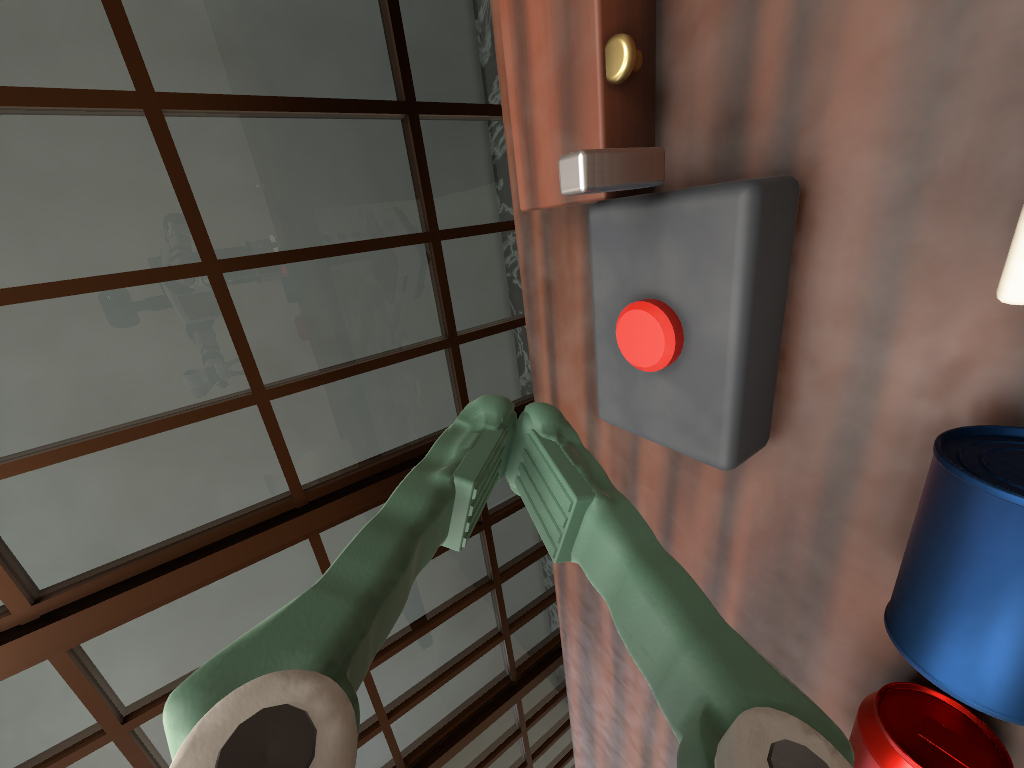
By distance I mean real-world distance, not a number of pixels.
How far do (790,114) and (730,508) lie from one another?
0.250 meters

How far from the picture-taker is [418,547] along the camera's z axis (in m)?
0.081

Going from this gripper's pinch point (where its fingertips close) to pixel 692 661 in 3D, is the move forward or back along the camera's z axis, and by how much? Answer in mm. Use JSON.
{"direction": "back", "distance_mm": 66}

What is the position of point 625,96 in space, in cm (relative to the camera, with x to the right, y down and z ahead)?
(6.7, -16.9, 24.4)

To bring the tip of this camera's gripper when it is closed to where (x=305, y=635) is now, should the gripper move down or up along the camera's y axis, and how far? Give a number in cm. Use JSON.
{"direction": "down", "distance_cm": 1.8}

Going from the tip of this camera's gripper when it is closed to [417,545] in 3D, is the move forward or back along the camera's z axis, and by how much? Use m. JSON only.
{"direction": "back", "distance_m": 0.055}

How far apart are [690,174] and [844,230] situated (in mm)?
92

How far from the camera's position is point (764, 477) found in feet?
0.911

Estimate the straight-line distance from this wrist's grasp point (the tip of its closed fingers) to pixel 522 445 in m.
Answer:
0.013

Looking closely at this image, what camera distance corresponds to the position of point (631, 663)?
48.8 cm

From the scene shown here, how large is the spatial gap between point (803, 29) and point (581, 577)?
529 mm

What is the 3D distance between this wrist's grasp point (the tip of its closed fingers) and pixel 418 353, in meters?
0.915

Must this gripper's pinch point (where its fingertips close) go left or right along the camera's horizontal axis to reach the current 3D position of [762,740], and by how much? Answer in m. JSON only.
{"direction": "right", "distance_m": 0.034}

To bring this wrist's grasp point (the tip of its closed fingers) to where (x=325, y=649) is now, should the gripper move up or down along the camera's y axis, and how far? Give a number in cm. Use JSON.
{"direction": "down", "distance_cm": 1.9}

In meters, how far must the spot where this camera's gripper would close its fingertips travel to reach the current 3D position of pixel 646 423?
0.174

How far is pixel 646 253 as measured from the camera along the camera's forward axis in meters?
0.241

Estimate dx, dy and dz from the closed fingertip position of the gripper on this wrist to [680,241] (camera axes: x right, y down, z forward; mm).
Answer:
(91, -93, 87)

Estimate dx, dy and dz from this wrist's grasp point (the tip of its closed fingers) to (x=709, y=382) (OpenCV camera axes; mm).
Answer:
(112, -18, 98)

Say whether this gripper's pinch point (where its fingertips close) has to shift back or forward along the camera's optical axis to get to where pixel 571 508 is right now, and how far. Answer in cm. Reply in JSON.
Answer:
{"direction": "back", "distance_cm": 3.8}

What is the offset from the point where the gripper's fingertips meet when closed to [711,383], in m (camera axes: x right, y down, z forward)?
(0.113, -0.017, 0.098)
